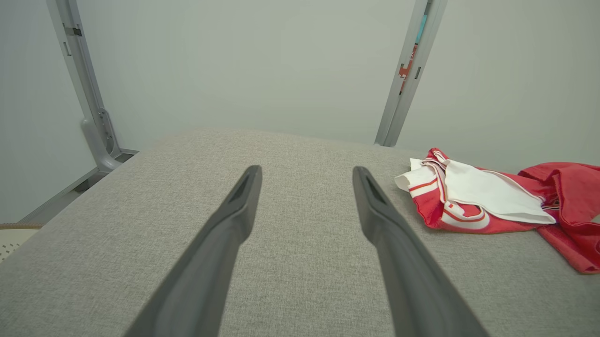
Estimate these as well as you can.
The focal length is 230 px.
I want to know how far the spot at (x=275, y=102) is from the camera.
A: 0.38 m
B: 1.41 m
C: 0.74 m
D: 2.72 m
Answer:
C
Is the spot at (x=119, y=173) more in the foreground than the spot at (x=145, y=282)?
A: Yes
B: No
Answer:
B
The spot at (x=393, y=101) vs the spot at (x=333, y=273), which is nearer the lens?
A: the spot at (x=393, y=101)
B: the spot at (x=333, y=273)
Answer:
B
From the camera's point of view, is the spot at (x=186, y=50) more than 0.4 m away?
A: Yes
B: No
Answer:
A
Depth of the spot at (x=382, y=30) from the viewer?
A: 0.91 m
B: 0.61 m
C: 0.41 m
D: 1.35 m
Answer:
B
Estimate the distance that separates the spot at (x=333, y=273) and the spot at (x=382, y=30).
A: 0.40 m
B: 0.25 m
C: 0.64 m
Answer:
C
